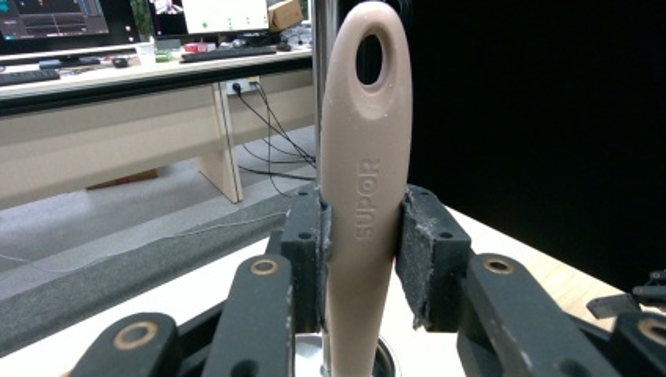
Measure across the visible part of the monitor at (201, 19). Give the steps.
True span ≈ 62.1 cm
Opposite edges: (153, 19), (267, 19)
Span in the image = 267 − 153 = 114 px
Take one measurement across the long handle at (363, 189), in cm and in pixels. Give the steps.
True span ≈ 2.3 cm
Opposite edges: (321, 189), (404, 189)
Span in the image = 404 − 321 = 83 px
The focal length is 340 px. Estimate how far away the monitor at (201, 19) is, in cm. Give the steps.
Depth = focal length × true span ÷ span in the image = 340 × 62.1 ÷ 114 = 185.2 cm
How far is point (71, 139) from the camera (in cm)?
133.9
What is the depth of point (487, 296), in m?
0.062
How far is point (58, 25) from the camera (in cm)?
148.4
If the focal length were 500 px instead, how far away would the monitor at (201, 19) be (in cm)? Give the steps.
Depth = focal length × true span ÷ span in the image = 500 × 62.1 ÷ 114 = 272.4 cm
